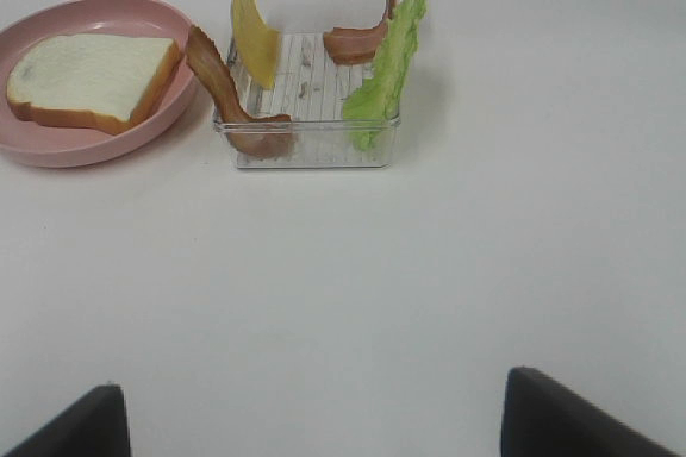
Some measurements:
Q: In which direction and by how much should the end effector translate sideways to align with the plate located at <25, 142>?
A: left: 0.214 meters
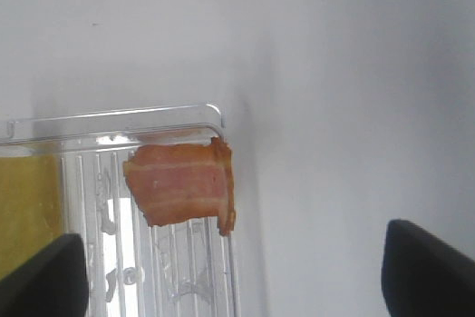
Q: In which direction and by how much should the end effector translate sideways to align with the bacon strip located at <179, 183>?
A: left: 0.025 meters
